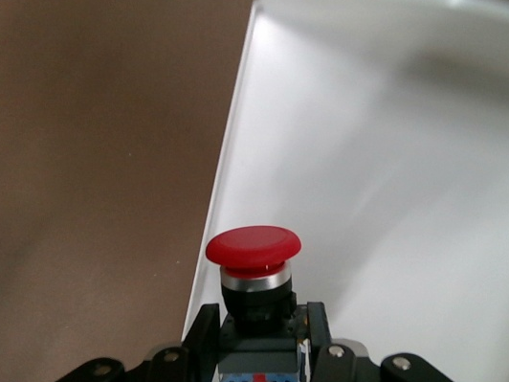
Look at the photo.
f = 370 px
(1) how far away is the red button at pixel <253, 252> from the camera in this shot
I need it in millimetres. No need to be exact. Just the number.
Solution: 139
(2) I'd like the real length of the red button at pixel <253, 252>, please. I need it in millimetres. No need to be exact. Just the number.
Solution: 36
